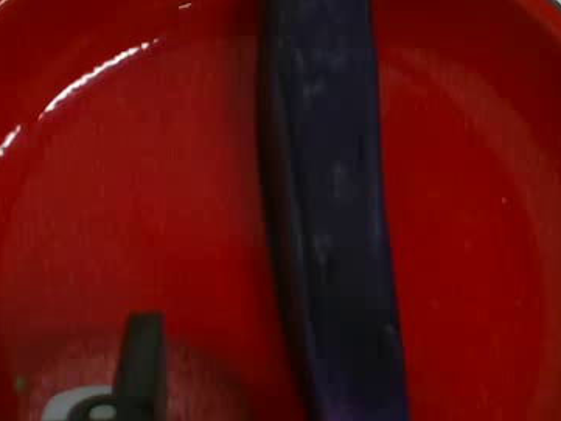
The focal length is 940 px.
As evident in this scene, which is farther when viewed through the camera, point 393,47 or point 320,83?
point 393,47

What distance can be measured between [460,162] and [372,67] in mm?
54

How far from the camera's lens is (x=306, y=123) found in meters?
0.276

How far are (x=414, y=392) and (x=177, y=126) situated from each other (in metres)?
0.116

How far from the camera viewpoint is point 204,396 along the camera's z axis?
0.802 feet

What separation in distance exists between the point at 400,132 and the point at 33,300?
133mm

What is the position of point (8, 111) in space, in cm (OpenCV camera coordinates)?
(-8.9, -3.3, 30.4)

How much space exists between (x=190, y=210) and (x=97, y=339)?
0.170ft

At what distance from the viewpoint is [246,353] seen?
0.296m

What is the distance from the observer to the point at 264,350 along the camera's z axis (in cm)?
29.7

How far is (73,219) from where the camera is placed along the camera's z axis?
30.5 cm

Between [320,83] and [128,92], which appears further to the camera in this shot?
[128,92]

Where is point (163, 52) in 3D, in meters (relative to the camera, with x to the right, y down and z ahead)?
(-0.040, -0.055, 0.321)

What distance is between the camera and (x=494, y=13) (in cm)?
30.9

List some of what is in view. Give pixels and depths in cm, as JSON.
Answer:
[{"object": "red plate", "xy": [59, 207], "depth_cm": 30.5}, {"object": "eggplant", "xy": [333, 207], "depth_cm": 27.0}]

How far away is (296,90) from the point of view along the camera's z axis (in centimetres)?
27.8

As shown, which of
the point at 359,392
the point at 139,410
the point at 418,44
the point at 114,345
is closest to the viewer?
the point at 139,410

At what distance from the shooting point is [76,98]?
31.4cm
